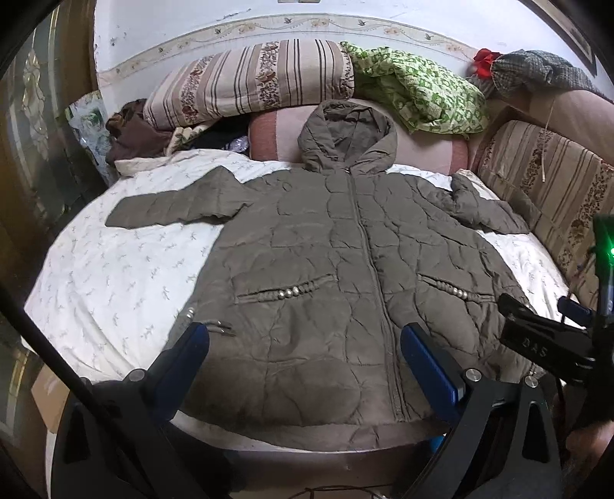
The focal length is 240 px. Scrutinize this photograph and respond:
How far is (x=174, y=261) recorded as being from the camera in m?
0.375

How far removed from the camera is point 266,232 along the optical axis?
1.288 feet

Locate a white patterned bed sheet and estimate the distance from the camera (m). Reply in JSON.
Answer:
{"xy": [115, 276], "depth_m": 0.336}

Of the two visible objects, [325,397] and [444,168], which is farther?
[444,168]

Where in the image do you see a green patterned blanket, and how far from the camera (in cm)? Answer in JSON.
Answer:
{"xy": [418, 92], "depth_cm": 51.7}

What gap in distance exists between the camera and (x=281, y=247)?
0.361 meters

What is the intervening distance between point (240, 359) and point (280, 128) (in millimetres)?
705

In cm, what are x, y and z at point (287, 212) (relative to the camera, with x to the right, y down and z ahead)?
(-3.3, -8.3, 43.9)

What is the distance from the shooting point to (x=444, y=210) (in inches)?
17.99

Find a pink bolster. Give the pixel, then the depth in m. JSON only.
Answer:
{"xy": [276, 134], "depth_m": 0.698}

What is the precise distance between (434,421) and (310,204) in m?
0.421

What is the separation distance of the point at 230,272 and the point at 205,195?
0.761 feet

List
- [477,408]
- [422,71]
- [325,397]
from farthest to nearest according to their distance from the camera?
[422,71], [325,397], [477,408]

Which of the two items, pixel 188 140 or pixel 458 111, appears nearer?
pixel 458 111

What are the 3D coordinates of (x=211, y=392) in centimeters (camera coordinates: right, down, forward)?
(-9.0, 13.0, 18.7)

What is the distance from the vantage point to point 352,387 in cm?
19.3

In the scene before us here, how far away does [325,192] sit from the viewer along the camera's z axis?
20.01 inches

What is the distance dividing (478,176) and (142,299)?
1.083m

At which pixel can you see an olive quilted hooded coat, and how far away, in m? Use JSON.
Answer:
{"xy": [345, 261], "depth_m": 0.336}

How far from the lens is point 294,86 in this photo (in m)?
0.605

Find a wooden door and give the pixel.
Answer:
(35, 115)

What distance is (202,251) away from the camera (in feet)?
1.309
